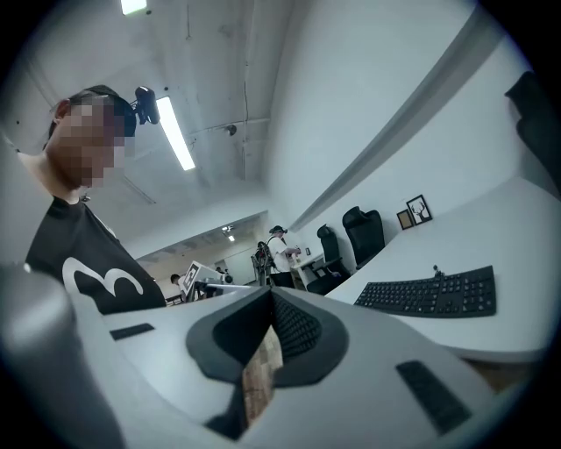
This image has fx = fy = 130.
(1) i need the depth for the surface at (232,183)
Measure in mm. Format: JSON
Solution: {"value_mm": 2917}
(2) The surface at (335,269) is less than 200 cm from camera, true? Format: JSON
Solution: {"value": true}
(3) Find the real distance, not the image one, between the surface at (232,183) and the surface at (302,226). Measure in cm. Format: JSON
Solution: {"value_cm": 186.6}
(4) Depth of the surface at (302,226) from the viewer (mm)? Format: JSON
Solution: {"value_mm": 2448}
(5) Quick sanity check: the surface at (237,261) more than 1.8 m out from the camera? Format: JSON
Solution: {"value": true}
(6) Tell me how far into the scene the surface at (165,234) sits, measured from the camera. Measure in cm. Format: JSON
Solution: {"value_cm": 229.1}
